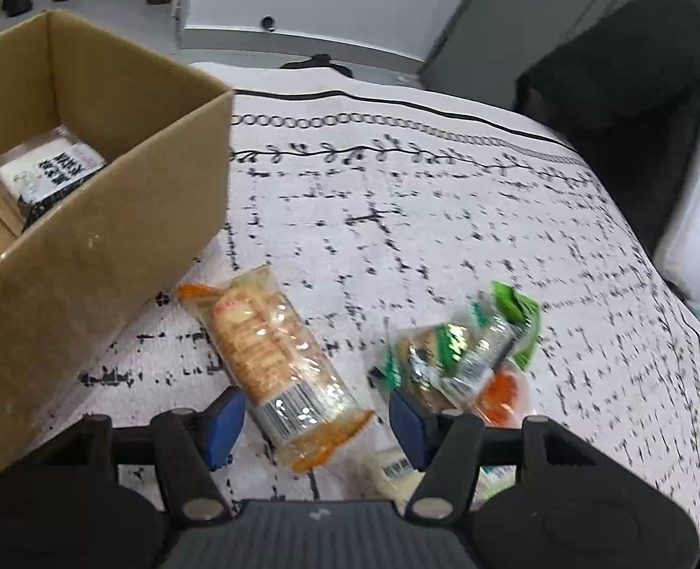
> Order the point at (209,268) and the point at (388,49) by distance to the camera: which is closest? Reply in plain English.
Out of the point at (209,268) and the point at (388,49), closest to the camera is the point at (209,268).
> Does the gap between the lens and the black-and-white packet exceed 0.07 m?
yes
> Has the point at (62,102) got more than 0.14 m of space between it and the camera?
yes
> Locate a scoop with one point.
I'd need a view that shows the scoop, and this one doesn't.
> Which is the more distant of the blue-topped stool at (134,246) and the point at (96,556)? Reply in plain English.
I don't see the blue-topped stool anywhere in the frame.
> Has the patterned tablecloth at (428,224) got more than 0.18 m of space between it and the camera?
yes
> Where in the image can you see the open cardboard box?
(76,277)
